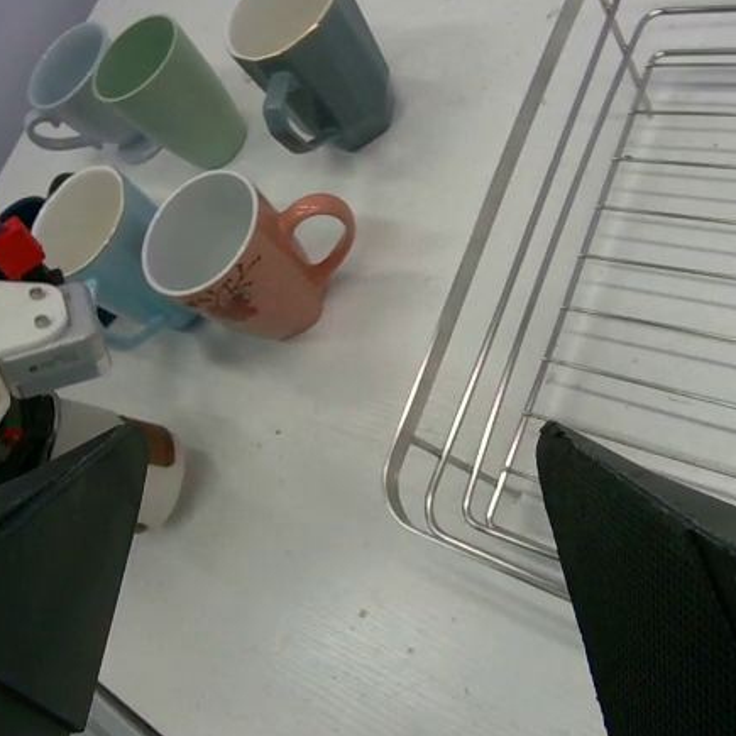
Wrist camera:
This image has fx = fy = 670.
Is the pink mug at column 237, row 258 slimmer than 6 inches?
A) Yes B) No
Answer:
A)
If the robot picked up the dark blue-grey mug at column 313, row 48, which way would it have to carry it in the image to reach the pink mug at column 237, row 258, down or up?
A) up B) down
Answer:
B)
Which side is the dark blue-grey mug at column 313, row 48 on compared to the light blue mug at column 70, row 80 in the image, right or left?
A) right B) left
Answer:
A)
in the frame, does the light blue mug at column 70, row 80 sit left or right of the pink mug at column 237, row 258?
A) right B) left
Answer:
B)
